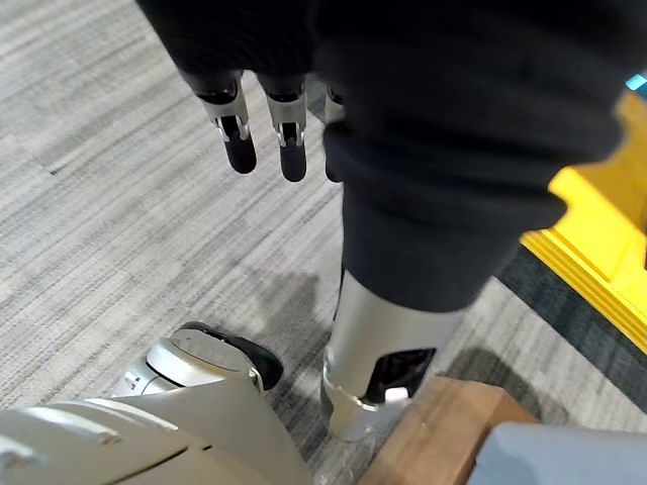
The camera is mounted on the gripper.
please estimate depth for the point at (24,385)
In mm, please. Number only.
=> 433
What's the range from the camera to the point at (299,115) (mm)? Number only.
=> 156
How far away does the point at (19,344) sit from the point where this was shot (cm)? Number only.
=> 45.0
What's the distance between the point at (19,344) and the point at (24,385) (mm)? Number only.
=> 62
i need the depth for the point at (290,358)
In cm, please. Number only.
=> 50.1
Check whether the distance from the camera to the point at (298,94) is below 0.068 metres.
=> No
